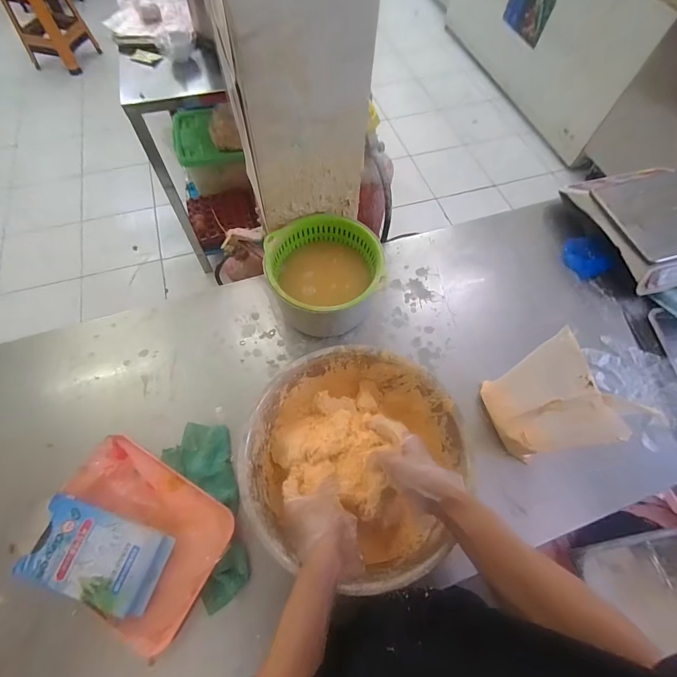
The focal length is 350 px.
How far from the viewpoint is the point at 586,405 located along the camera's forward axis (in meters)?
0.499

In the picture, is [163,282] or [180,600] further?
[163,282]

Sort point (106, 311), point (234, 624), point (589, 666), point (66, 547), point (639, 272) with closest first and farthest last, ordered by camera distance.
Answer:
point (589, 666) → point (66, 547) → point (234, 624) → point (639, 272) → point (106, 311)

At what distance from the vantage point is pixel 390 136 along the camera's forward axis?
2.291 meters

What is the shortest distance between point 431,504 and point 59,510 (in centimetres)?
55.8

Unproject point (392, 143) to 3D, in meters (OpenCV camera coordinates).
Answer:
(0.348, -1.275, 2.311)

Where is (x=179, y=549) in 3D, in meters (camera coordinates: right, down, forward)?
(-0.255, 0.338, 0.565)

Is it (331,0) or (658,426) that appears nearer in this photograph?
(331,0)

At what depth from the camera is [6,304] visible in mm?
1613

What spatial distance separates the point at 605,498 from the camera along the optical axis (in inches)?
26.27

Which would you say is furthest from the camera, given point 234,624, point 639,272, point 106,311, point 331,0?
point 106,311

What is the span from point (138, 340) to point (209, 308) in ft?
0.538

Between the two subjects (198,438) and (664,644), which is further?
(664,644)

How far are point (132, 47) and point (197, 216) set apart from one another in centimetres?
62.2

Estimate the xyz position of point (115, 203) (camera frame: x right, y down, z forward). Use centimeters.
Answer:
(-120.8, -73.2, 189.8)

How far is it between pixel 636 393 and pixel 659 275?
27.3 centimetres

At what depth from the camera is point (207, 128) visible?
59.90 inches

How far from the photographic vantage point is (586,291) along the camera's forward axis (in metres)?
0.849

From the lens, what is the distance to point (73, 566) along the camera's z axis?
20.59 inches

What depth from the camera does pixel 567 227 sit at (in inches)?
36.61

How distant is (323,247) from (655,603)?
46.41 inches

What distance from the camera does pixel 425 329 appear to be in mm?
787

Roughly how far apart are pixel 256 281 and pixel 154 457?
16.55 inches
